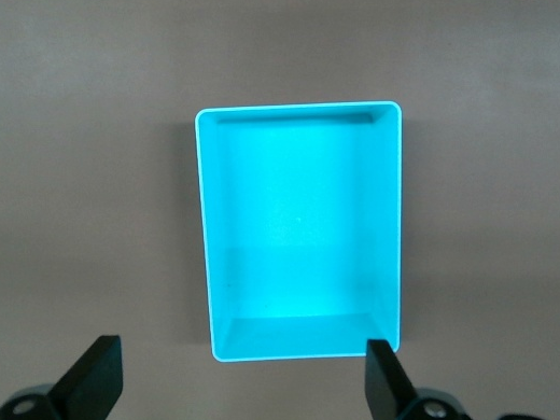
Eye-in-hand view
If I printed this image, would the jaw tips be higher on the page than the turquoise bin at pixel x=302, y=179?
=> No.
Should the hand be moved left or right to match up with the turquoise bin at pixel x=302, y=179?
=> The turquoise bin at pixel x=302, y=179? right.
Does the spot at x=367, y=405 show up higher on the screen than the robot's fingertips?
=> No.
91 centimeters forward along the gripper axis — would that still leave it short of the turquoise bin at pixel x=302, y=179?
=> No
